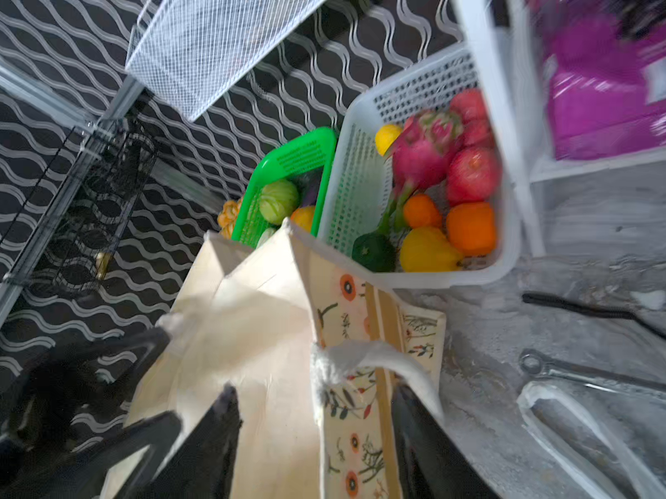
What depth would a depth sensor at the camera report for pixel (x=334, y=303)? 22.2 centimetres
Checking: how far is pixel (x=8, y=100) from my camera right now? 53.2 centimetres
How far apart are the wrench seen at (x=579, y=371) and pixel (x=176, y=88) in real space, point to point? 58.5 centimetres
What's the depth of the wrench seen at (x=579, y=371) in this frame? 29.7 centimetres
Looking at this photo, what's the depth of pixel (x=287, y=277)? 22.2 centimetres
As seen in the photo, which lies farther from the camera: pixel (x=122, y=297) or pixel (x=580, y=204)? pixel (x=122, y=297)
